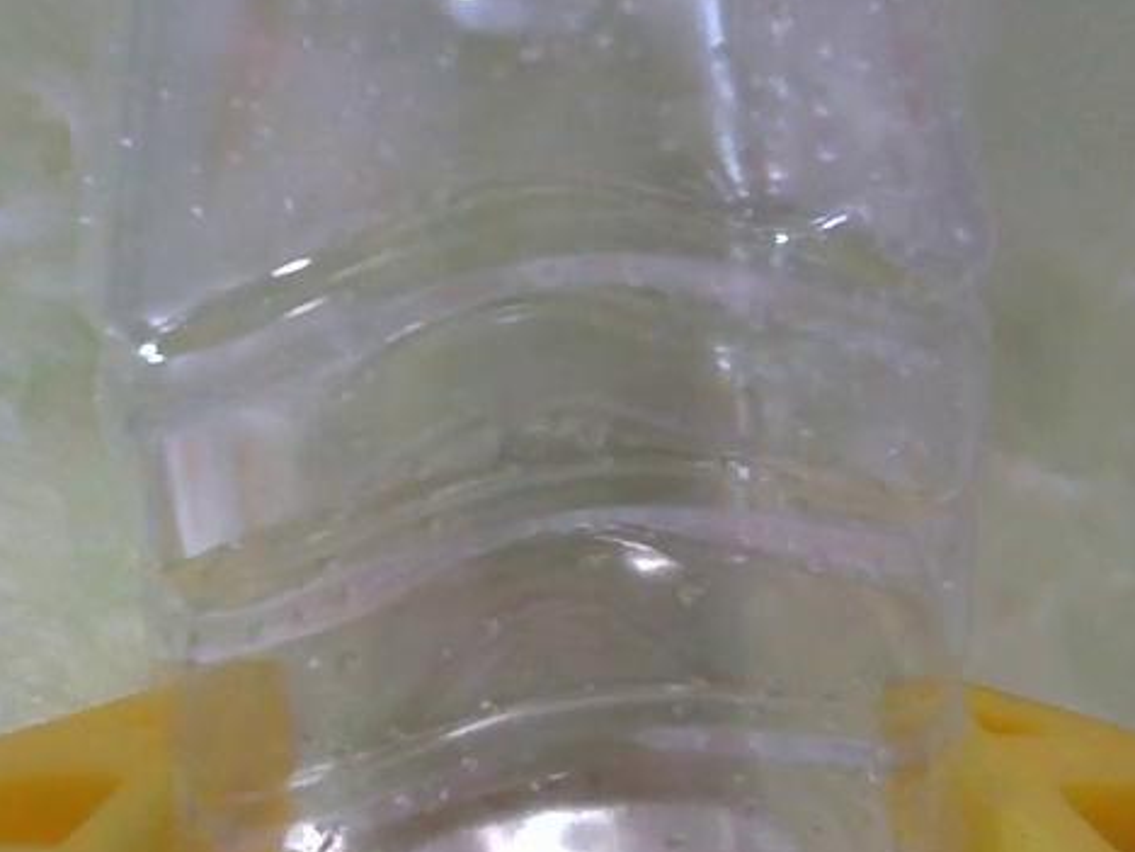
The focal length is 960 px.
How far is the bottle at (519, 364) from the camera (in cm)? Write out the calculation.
Real size ≈ 12.1 cm
Edge pixels: (103, 364), (983, 364)
Size in pixels = 983 − 103 = 880 px
Distance = focal length × real size ÷ size in pixels = 960 × 12.1 ÷ 880 = 13.2 cm
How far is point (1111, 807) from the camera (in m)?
0.069
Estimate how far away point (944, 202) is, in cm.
13.6
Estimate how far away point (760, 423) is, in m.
0.133
